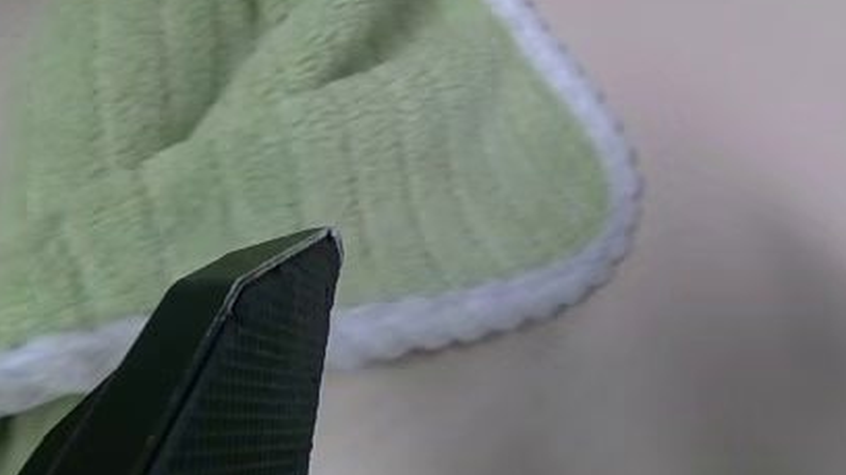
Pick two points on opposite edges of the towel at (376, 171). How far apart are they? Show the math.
Physical size ≈ 13.2 cm
Edges: (1, 171), (633, 171)
Size in the image = 633 − 1 = 632 px
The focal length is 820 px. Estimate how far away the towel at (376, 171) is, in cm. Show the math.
Depth = focal length × physical size / size in the image = 820 × 13.2 / 632 = 17.1 cm
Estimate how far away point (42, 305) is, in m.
0.144
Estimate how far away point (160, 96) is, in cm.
17.3
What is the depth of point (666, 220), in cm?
18.0
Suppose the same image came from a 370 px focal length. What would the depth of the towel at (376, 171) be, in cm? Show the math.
Depth = focal length × physical size / size in the image = 370 × 13.2 / 632 = 7.7 cm
